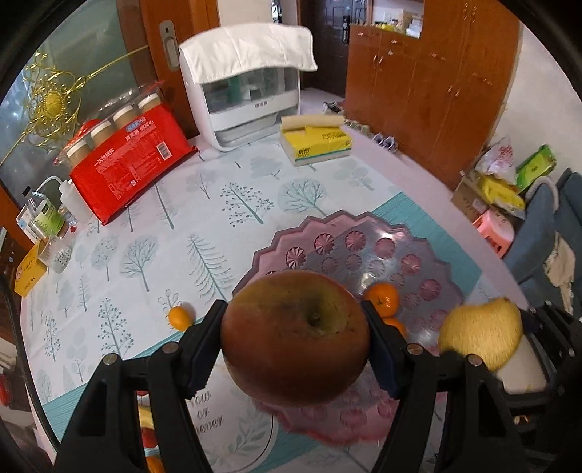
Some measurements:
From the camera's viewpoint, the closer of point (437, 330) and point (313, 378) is point (313, 378).
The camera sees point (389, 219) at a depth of 36.2 centimetres.
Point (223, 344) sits 8.1 centimetres from the camera.
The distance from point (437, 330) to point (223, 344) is 25.8 centimetres.
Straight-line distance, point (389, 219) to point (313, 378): 35.0 centimetres.
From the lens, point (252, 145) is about 49.8 centimetres away.
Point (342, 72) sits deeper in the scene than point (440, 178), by 65.4 centimetres.
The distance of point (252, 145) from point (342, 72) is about 262.6 centimetres.
